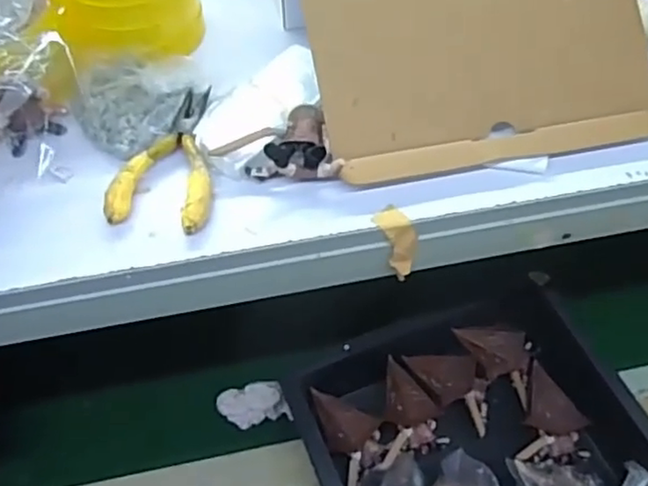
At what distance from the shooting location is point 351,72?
43.4 cm

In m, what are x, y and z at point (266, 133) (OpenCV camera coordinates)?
(-0.039, -0.074, 0.434)

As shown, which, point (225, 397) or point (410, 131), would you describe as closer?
point (410, 131)

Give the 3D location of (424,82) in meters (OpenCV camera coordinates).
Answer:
(0.069, -0.111, 0.444)

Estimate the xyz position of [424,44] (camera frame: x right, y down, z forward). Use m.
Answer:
(0.070, -0.139, 0.450)

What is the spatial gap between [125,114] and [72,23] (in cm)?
8.7

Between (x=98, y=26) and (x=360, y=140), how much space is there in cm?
22.0

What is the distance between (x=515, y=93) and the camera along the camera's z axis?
0.454 metres

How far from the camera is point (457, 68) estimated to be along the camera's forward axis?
1.479ft

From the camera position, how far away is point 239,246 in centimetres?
40.5

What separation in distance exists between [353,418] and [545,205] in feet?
1.060

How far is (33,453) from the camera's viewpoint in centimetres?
67.6

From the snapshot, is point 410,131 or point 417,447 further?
point 417,447

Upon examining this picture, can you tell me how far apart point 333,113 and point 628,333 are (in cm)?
51.6

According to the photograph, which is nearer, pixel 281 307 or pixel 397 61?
pixel 397 61

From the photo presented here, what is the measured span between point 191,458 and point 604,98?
0.540m

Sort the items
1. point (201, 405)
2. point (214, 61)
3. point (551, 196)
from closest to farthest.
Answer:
1. point (551, 196)
2. point (214, 61)
3. point (201, 405)

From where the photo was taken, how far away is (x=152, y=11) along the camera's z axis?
18.93 inches

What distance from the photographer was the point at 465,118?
44.4 cm

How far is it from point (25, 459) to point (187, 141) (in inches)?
17.09

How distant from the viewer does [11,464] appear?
66.3 cm

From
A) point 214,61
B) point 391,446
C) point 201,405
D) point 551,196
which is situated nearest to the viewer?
point 551,196

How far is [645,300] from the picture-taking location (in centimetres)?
77.2
